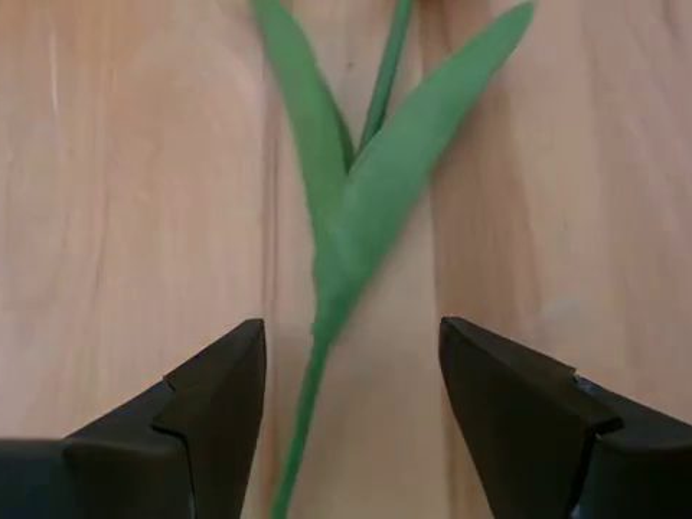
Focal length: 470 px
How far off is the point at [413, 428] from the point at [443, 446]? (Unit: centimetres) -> 0.8 centimetres.
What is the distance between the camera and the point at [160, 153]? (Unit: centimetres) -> 13.7 centimetres.
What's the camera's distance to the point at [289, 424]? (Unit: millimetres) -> 118 millimetres.
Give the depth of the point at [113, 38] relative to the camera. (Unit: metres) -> 0.146 metres.
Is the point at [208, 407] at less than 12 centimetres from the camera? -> Yes.
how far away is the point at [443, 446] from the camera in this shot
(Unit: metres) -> 0.117 metres.
